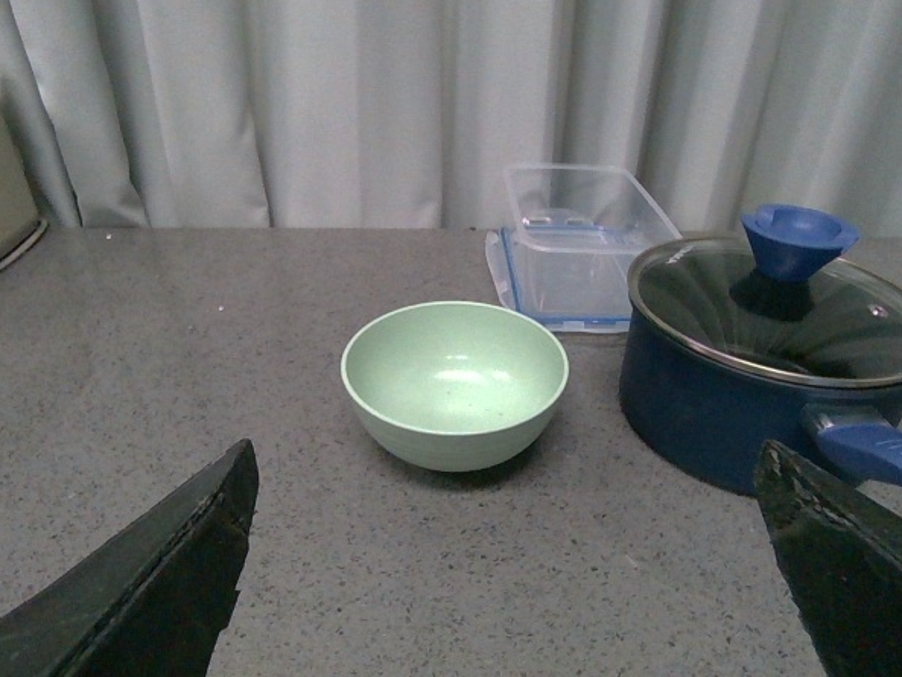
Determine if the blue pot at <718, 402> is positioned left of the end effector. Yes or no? no
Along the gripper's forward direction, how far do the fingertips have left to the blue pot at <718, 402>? around 18.9 cm
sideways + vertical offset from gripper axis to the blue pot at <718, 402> right by 14.2 cm, then down by 13.5 cm
